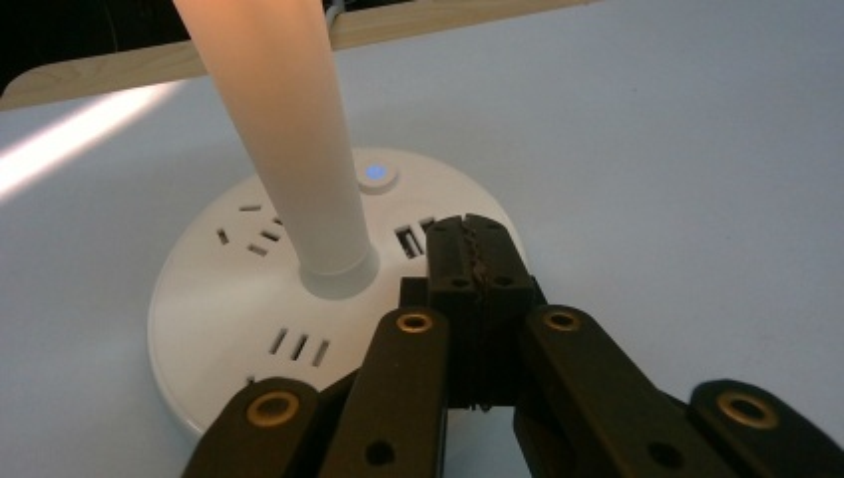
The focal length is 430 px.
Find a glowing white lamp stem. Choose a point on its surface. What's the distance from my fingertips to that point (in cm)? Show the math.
Where the fingertips would meet: pixel (458, 268), depth ~ 11.4 cm
Glowing white lamp stem: pixel (261, 44), depth ~ 7.0 cm
Ahead = object depth - fingertip depth = 7.0 - 11.4 = -4.4 cm
Right of the fingertips ~ -3.6 cm
Down from the fingertips ~ -3.9 cm
Total distance = sqrt(ahead**2 + right**2 + down**2) = sqrt((-4.4)**2 + (-3.6)**2 + (-3.9)**2) = 6.9 cm
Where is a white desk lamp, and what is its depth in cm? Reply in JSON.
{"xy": [277, 289], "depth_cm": 13.0}
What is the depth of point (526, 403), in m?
0.077
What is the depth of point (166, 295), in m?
0.130
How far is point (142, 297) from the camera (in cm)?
16.7
